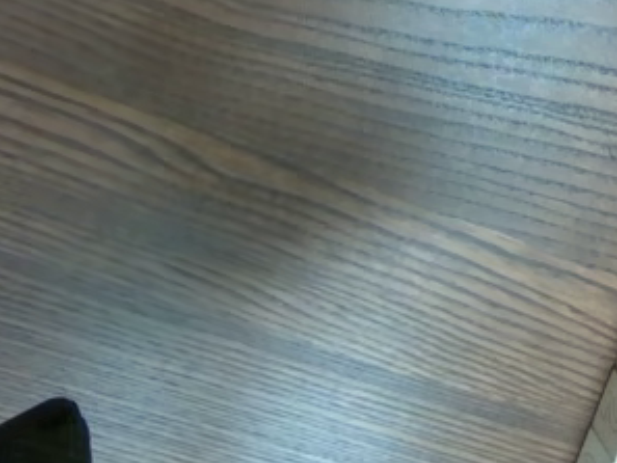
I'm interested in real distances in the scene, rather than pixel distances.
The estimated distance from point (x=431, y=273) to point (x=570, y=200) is 7 centimetres.
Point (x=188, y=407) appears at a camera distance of 30 centimetres.
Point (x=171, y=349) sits 29 centimetres from the camera.
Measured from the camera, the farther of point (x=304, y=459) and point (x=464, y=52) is point (x=304, y=459).
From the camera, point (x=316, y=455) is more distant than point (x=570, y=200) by 4 centimetres.
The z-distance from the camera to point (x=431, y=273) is 28 centimetres.
